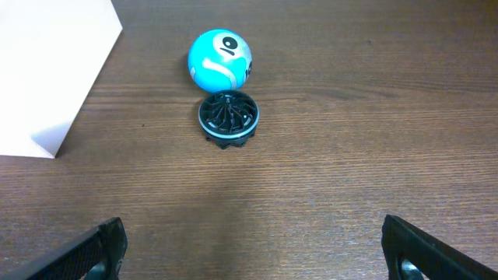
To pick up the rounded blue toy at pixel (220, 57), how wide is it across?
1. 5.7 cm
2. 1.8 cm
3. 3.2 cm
1
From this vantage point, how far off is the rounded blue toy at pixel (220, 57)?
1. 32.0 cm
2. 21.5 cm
2
